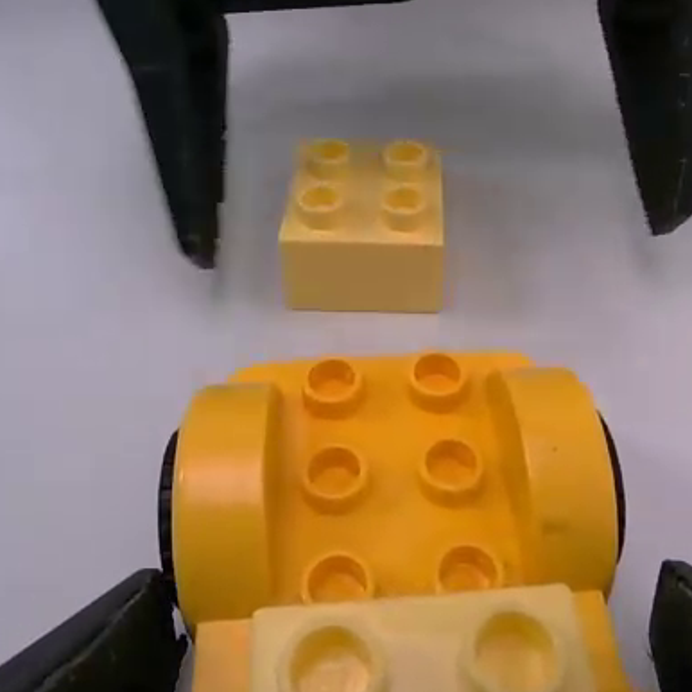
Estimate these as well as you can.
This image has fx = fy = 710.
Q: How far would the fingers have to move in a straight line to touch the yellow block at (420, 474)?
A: 1.7 cm
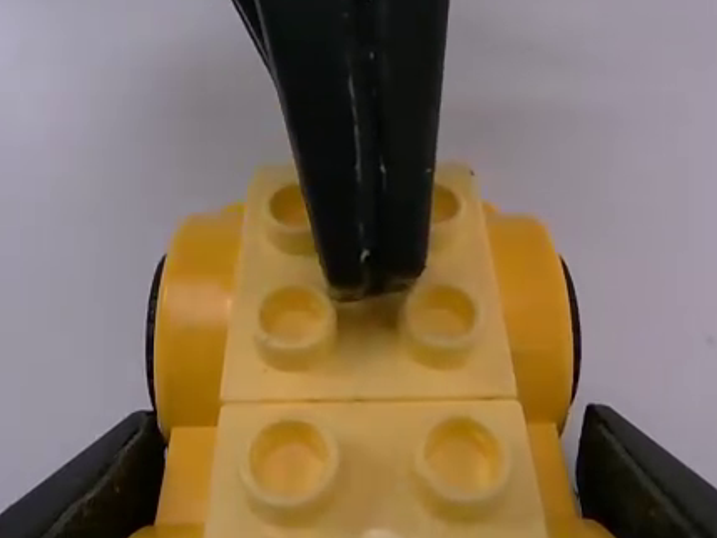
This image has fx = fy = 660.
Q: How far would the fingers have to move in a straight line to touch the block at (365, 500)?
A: 2.9 cm
